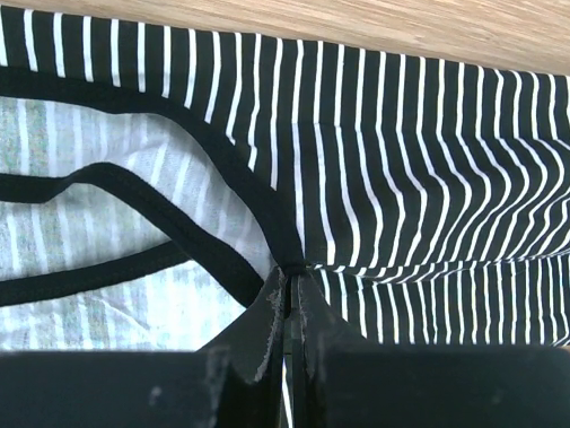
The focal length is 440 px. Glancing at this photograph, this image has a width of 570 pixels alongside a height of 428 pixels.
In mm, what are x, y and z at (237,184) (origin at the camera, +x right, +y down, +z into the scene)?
(-20, -13, 193)

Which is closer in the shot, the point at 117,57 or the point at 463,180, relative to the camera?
the point at 117,57

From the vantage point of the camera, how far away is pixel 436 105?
22.8 centimetres

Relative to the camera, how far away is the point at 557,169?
244 millimetres

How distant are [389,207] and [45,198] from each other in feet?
0.489

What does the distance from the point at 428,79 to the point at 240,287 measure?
0.460 ft

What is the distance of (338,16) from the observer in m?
0.210

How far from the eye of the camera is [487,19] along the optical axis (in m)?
0.236

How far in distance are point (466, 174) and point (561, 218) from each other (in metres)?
0.080

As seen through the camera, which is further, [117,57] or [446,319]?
[446,319]

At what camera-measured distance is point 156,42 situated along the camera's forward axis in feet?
0.601

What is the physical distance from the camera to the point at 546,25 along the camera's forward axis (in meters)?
0.249

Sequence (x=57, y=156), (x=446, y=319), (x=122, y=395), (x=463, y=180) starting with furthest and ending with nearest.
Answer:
(x=446, y=319) > (x=463, y=180) > (x=57, y=156) > (x=122, y=395)

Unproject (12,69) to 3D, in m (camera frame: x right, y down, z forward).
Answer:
(-0.102, -0.054, 0.170)

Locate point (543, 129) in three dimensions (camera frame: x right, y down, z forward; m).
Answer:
(0.149, -0.049, 0.249)

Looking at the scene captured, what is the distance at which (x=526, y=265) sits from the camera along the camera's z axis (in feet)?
0.868

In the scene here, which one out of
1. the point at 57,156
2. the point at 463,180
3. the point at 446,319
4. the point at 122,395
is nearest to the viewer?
the point at 122,395

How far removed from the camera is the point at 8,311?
17.9 cm

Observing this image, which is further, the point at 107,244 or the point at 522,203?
the point at 522,203

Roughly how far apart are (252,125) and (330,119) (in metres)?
0.039

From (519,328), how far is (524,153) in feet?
0.353

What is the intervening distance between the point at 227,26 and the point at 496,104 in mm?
148

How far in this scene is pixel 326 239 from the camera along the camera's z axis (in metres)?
0.206
